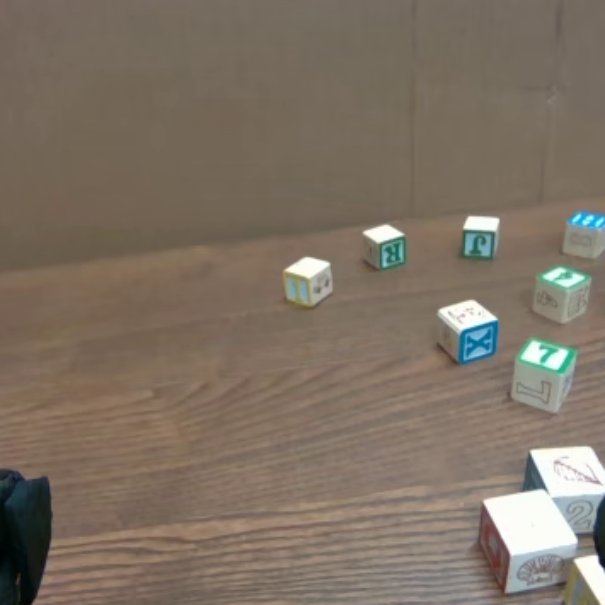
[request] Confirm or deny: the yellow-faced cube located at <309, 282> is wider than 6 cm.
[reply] no
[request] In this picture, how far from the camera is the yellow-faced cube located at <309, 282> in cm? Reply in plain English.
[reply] It's about 46.3 cm away.
